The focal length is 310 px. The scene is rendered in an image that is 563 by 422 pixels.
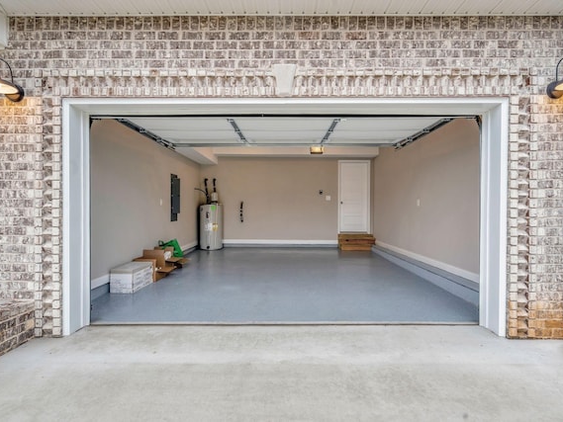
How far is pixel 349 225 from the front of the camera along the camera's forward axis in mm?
9124

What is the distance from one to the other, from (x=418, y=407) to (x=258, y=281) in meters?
3.44

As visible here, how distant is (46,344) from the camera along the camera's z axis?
2701 mm

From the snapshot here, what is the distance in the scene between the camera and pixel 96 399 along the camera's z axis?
1.93 m

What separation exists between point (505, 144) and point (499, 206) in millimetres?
559

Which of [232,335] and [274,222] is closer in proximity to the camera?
[232,335]

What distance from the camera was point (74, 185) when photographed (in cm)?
296

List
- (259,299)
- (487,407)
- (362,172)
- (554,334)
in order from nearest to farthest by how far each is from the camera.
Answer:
(487,407) → (554,334) → (259,299) → (362,172)

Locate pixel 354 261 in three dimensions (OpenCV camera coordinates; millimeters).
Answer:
(1645, 1131, 6887)

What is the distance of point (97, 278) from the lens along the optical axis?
418 centimetres

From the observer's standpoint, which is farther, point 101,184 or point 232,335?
point 101,184

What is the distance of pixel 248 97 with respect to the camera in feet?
9.32

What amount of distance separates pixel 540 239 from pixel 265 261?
5065mm

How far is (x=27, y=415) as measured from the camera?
1787mm

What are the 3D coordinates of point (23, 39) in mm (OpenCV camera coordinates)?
(-2316, -1545, 2834)

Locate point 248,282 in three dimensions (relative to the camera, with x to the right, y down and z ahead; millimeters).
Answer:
(-521, 1146, 4987)

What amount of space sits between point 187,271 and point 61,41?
3.99 meters

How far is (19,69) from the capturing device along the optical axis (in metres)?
2.83

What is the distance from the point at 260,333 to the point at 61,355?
63.2 inches

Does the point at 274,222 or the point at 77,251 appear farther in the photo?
the point at 274,222

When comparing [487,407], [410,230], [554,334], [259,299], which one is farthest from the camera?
[410,230]

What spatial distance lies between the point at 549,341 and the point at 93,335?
4.11m

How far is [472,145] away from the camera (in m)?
4.10
